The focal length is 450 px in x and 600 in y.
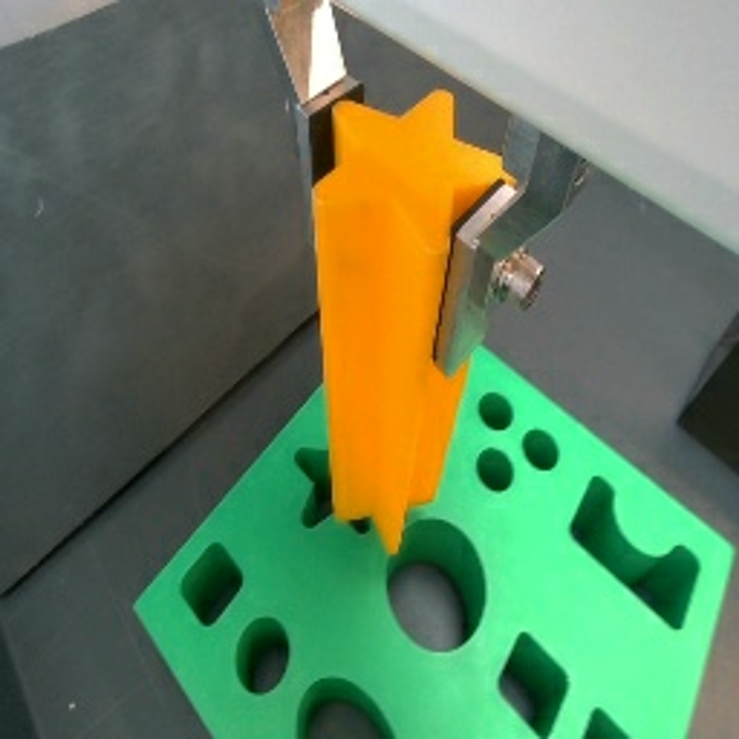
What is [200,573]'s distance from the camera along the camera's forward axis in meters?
0.248

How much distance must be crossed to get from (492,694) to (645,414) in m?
0.225

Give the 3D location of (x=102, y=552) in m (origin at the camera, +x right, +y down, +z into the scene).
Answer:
(-0.169, 0.088, 0.293)

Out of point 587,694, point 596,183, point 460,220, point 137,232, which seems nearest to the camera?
point 460,220

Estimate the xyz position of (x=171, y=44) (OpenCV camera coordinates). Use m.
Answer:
(-0.131, -0.170, 0.310)

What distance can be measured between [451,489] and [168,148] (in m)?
0.256

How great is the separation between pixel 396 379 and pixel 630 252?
387mm

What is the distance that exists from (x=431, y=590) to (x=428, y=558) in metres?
0.014

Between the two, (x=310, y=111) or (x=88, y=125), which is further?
(x=88, y=125)

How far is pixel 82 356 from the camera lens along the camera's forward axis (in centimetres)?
29.0

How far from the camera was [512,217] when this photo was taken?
10.5 centimetres

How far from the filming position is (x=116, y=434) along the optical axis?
303mm

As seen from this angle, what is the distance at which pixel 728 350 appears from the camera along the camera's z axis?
302 millimetres

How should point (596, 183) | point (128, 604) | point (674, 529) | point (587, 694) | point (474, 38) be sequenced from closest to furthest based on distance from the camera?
point (474, 38) < point (587, 694) < point (674, 529) < point (128, 604) < point (596, 183)

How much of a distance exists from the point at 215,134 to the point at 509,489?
274 mm

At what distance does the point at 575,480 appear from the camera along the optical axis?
0.264 metres

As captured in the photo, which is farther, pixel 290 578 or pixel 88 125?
pixel 88 125

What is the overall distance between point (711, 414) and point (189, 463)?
374mm

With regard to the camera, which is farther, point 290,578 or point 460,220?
point 290,578

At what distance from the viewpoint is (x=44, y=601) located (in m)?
0.278

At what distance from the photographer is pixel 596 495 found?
0.274 m

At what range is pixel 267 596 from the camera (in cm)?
23.3

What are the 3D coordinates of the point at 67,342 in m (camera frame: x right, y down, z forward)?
(-0.187, -0.015, 0.286)
